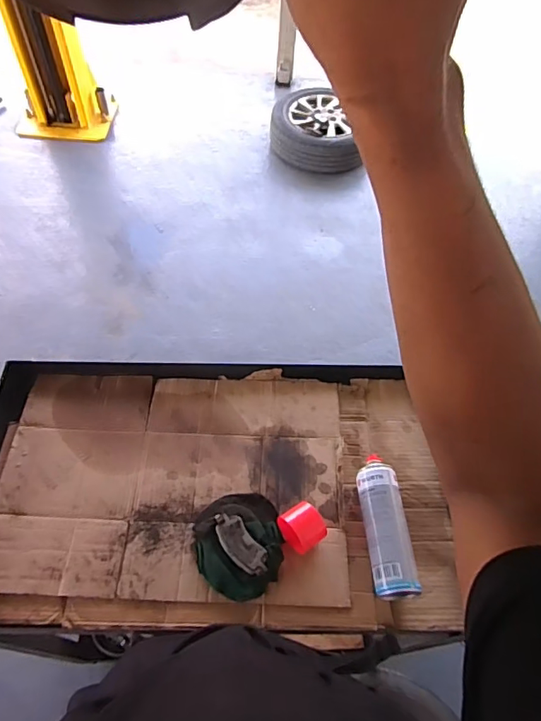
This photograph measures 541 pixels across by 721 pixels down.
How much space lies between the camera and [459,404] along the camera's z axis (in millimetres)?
282

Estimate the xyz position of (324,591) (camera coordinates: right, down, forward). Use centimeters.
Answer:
(8.0, 34.4, 73.0)

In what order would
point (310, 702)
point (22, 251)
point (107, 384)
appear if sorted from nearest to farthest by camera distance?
point (310, 702), point (107, 384), point (22, 251)

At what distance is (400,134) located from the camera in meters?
0.210

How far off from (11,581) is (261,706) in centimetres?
54.0

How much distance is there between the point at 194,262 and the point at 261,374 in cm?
138.6

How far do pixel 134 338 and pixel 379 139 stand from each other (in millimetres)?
1878

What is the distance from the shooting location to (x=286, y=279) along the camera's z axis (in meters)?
2.082

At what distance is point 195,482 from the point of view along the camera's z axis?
0.837m

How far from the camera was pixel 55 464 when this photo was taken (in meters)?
0.840

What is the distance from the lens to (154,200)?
97.83 inches

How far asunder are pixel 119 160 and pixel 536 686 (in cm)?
285.3

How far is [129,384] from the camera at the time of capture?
95.2 cm

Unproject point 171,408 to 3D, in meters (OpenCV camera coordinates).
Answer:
(-0.185, 0.090, 0.920)

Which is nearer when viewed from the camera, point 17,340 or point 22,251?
point 17,340

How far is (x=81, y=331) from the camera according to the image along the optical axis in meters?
2.007

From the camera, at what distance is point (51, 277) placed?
215.7 cm

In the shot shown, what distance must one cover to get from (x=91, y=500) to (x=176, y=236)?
5.678 ft

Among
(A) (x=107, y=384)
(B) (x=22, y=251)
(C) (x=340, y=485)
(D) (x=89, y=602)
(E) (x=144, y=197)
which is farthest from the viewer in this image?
(E) (x=144, y=197)

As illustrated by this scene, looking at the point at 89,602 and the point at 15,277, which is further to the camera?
the point at 15,277

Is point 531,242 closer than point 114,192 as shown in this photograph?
Yes

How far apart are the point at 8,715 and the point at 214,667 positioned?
57.86 inches

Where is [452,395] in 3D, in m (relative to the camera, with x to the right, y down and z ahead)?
(0.103, 0.020, 0.284)
